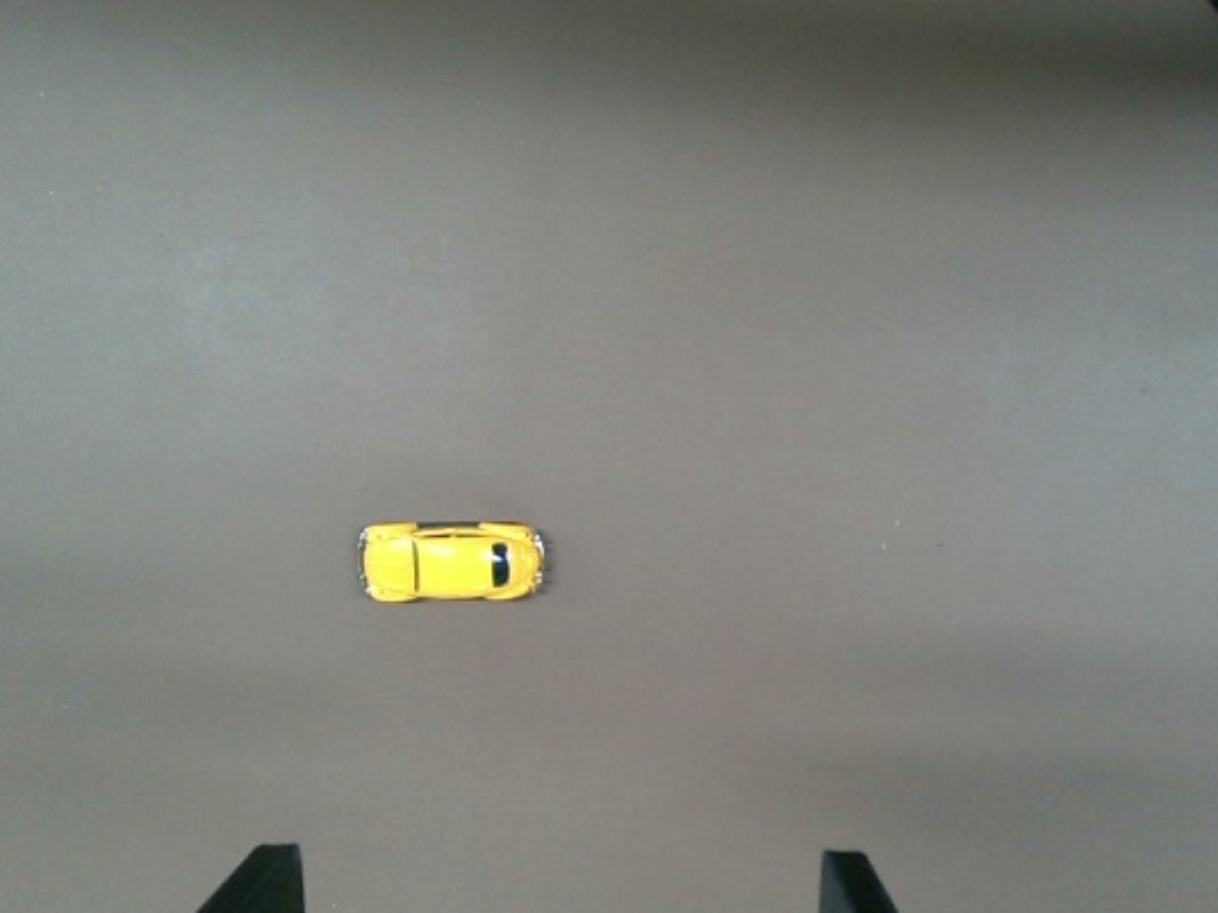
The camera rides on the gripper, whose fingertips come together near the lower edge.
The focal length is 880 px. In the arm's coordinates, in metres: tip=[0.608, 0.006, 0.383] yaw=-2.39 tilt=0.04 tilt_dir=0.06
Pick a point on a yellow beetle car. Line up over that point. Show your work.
Yellow beetle car: at (410, 563)
Spot straight below the gripper: (623, 591)
Gap right in the picture: about -0.122 m
Gap up in the picture: about 0.023 m
Picture right, in the arm's axes = (cos(yaw), sin(yaw)) = (cos(-2.39), sin(-2.39)) = (-0.731, -0.683)
Picture up, in the arm's axes = (-sin(yaw), cos(yaw)) = (0.683, -0.731)
Move = gap right * picture right + gap up * picture up = -0.122 * (-0.731, -0.683) + 0.023 * (0.683, -0.731) = (0.105, 0.067) m
Target = tip + move = (0.608, 0.006) + (0.105, 0.067) = (0.713, 0.073) m
Length of the move = sqrt(0.105^2 + 0.067^2) = 0.125 m
Lined up before moving (within 0.02 m)? 0.125 >= 0.02, so no
